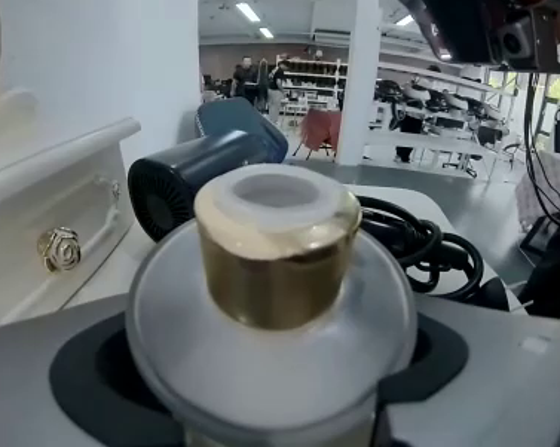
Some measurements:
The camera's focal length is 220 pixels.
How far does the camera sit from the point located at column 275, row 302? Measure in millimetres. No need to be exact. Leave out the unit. 75
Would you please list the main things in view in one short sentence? There is a container with a gold-coloured neck, a dark hair dryer, black cords, a white drawer with a knob, and shelves and people in the background.
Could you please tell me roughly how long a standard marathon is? About 42.2 kilometres
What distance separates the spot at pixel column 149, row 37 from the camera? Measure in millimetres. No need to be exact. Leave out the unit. 291
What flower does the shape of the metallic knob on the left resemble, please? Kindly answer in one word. Rose
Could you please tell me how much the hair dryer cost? The photo can't show that.
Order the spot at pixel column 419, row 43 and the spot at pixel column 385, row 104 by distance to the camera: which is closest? spot at pixel column 385, row 104
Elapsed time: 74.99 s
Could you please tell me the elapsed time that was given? 74.99 s
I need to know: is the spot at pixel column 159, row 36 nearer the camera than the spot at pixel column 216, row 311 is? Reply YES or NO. NO
